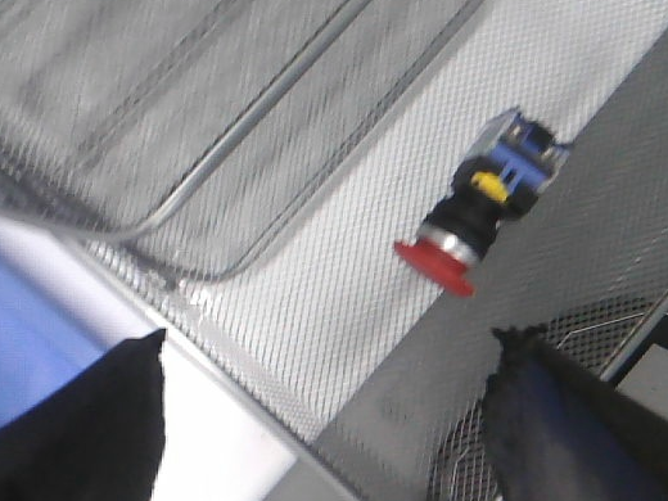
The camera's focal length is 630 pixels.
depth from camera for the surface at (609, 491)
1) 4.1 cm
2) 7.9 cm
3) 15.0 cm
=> 2)
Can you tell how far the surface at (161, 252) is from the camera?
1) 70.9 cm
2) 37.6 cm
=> 2)
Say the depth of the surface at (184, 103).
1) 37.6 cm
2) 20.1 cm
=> 1)
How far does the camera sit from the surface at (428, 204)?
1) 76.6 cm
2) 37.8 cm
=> 2)
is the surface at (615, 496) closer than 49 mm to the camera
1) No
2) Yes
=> 1)
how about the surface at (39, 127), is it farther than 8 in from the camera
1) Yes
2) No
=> 1)
